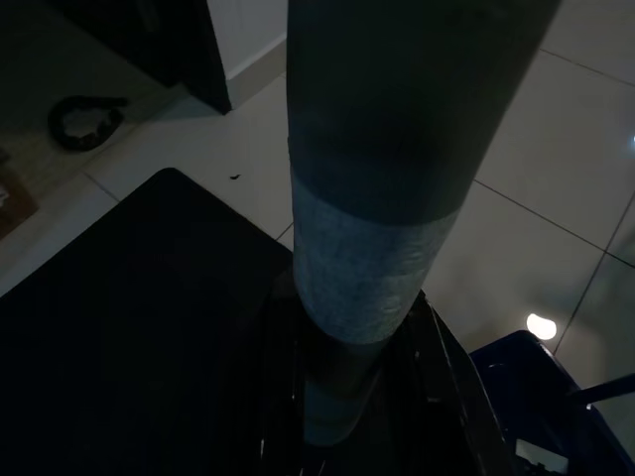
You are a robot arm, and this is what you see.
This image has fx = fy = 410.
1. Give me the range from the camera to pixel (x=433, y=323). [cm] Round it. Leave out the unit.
7
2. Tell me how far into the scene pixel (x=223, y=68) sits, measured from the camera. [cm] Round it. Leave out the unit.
98
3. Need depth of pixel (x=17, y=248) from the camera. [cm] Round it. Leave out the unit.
90
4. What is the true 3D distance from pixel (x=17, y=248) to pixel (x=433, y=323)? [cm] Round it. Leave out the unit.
108
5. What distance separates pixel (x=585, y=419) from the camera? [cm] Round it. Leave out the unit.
60
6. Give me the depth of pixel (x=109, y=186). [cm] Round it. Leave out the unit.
98
